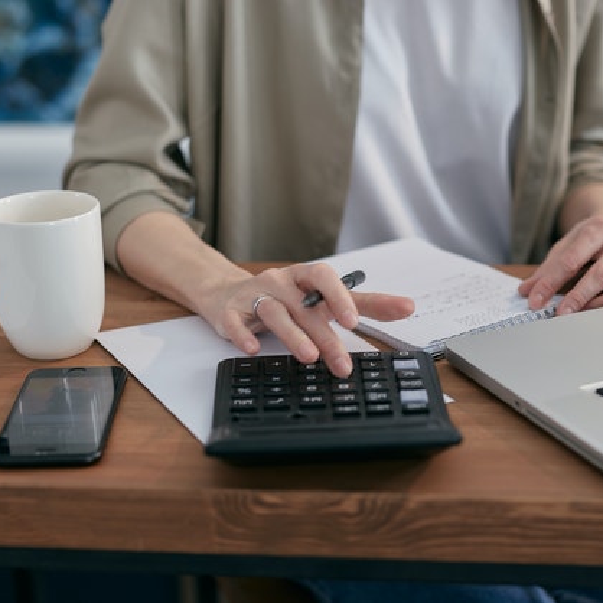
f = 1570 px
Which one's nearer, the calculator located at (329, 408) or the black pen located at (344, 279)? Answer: The calculator is the nearer one.
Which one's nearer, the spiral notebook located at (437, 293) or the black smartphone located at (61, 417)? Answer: The black smartphone is the nearer one.
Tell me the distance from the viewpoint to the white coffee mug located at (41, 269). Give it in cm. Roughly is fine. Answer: Looks like 104cm.
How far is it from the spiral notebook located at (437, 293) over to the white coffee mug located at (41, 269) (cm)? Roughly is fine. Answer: About 31cm apart.
